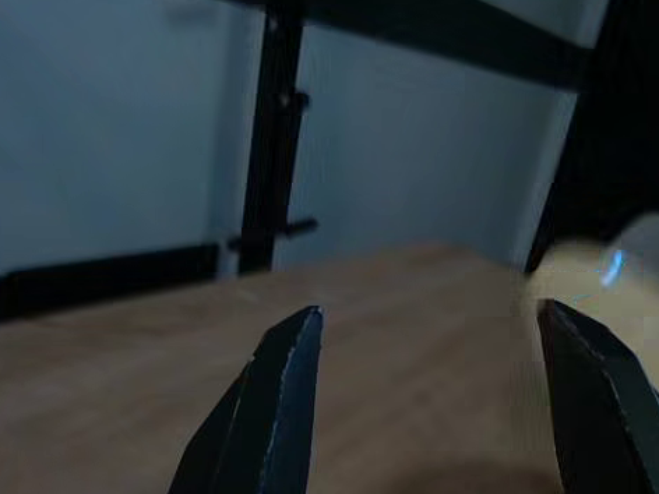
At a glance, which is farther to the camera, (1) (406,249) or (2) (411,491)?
(1) (406,249)

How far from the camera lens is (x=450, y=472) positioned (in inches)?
16.65

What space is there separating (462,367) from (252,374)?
1.726 ft

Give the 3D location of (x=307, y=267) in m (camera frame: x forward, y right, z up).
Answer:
(0.777, -0.028, -0.027)

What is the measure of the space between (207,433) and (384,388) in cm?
45.7

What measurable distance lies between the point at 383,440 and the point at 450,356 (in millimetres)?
176

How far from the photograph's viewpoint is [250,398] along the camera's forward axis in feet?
0.264

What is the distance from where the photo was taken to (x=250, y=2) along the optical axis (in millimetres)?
773

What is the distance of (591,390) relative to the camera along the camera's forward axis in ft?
0.263

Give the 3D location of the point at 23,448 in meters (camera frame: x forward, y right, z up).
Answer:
(0.377, -0.194, -0.128)

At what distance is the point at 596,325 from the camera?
0.091 metres

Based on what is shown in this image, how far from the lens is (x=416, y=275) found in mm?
818

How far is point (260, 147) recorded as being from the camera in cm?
87.7

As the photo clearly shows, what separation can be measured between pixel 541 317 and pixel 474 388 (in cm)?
46.2

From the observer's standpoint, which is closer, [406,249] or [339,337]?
[339,337]

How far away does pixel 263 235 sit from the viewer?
0.947 meters

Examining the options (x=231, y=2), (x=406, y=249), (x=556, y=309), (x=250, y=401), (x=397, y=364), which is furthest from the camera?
(x=406, y=249)

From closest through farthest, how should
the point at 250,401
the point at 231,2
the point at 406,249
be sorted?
the point at 250,401 < the point at 231,2 < the point at 406,249

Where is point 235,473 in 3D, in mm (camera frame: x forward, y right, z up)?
(70, -11, -28)

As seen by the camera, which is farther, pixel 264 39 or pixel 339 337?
pixel 264 39

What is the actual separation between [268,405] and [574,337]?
4.9 centimetres

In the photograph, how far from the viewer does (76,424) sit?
40.6cm

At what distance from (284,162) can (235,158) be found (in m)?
0.085
